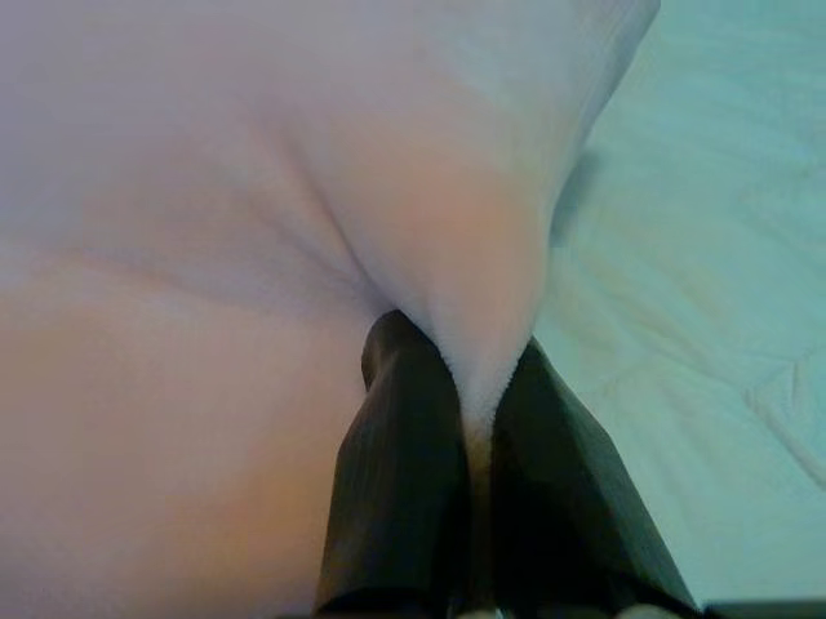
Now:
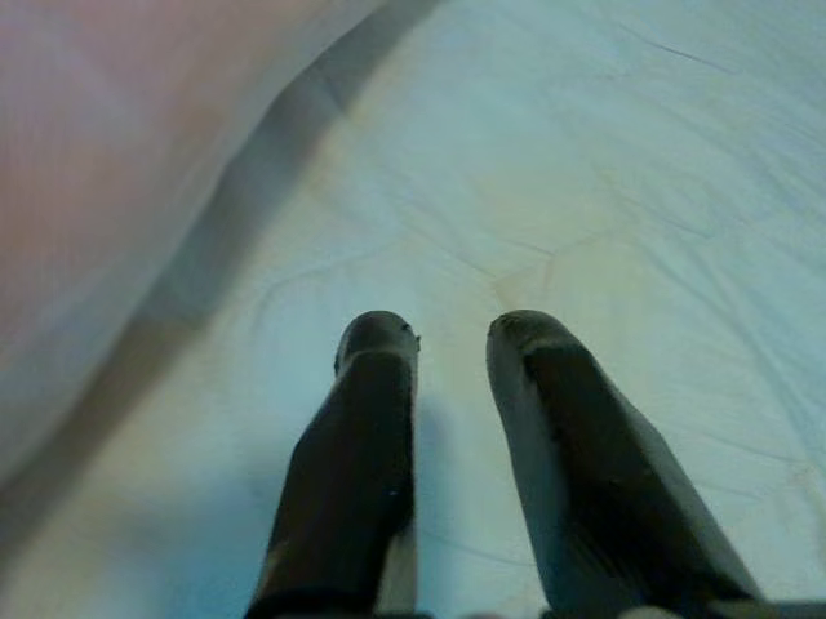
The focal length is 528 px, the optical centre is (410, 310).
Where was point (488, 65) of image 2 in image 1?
[683, 188]
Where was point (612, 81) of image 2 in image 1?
[809, 180]
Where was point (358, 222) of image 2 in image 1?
[605, 349]
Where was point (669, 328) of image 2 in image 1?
out of view
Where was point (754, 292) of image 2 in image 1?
out of view
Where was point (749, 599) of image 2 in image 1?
on the gripper
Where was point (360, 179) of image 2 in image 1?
[598, 311]
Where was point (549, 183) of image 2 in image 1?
[770, 290]
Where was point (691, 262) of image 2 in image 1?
out of view
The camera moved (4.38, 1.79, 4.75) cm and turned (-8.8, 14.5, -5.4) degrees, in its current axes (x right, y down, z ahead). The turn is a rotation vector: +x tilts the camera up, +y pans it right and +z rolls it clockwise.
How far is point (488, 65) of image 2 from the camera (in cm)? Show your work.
Same point in image 1: (683, 188)
Lens distortion: small
Without the rotation = (683, 188) rotated by (8.8, -14.5, 5.4) degrees = (551, 134)
Shift in y = 134 − 65 = 69 px
Pixels from centre = 134 − 310 = -176 px
Depth = (focal length × move down − pixels from centre × move ahead) ÷ shift = (528 × 1.79 − (-176) × 4.75) ÷ 69 = (945.12 − (-836)) ÷ 69 = 1781.12 ÷ 69 = 25.8 cm
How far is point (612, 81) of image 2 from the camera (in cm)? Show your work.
Same point in image 1: (809, 180)
Lens distortion: small
Without the rotation = (809, 180) rotated by (8.8, -14.5, 5.4) degrees = (653, 145)
Shift in y = 145 − 81 = 64 px
Pixels from centre = 145 − 310 = -165 px
Depth = (focal length × move down − pixels from centre × move ahead) ÷ shift = (528 × 1.79 − (-165) × 4.75) ÷ 64 = (945.12 − (-783.75)) ÷ 64 = 1728.87 ÷ 64 = 27.0 cm
